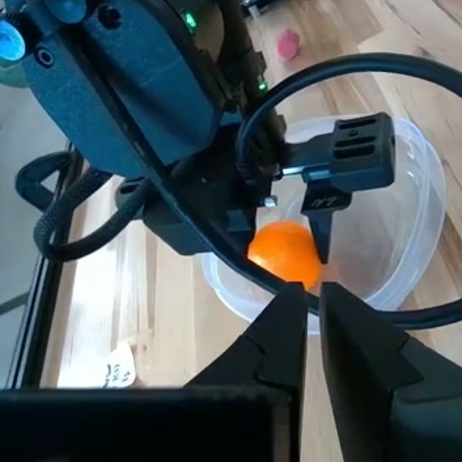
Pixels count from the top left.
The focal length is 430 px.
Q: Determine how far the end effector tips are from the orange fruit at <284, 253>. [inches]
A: About 6.0 inches
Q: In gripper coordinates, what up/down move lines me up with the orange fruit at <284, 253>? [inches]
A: 1.9 inches down
